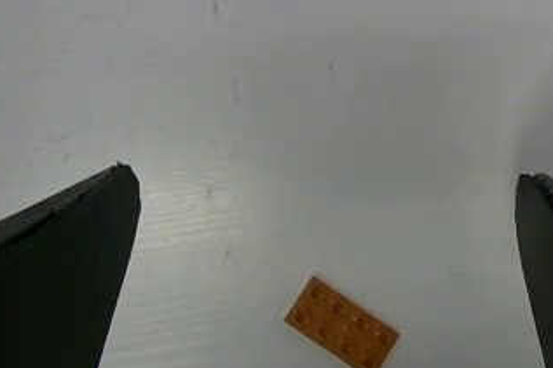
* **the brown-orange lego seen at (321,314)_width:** 3.0 cm
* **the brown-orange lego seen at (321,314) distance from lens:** 40.8 cm
